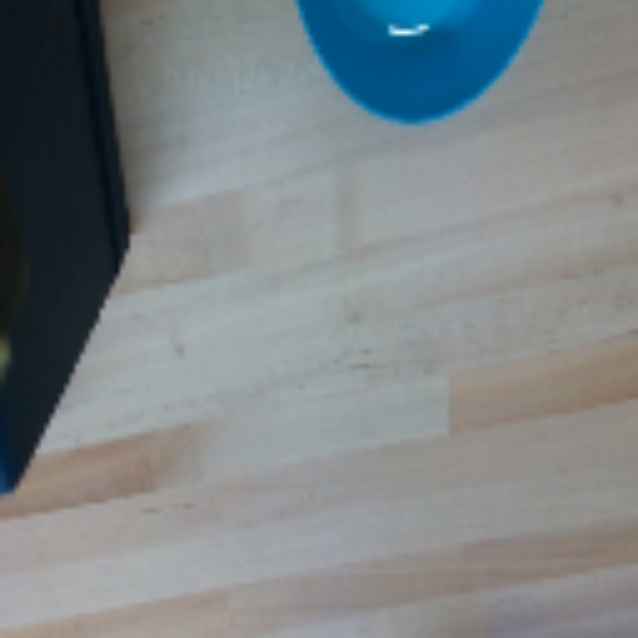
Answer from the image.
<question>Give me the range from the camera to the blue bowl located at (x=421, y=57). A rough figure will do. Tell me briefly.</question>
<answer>The depth of the blue bowl located at (x=421, y=57) is 0.33 meters.</answer>
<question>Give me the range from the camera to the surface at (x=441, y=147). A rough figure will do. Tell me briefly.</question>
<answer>The depth of the surface at (x=441, y=147) is 0.35 meters.</answer>
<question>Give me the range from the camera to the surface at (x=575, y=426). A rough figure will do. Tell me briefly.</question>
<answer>The depth of the surface at (x=575, y=426) is 0.40 meters.</answer>
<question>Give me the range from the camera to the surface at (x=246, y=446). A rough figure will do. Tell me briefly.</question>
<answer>The depth of the surface at (x=246, y=446) is 0.40 meters.</answer>
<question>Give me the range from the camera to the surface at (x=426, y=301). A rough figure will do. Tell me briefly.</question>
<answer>The depth of the surface at (x=426, y=301) is 0.37 meters.</answer>
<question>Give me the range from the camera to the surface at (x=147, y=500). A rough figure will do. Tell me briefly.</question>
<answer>The depth of the surface at (x=147, y=500) is 0.41 meters.</answer>
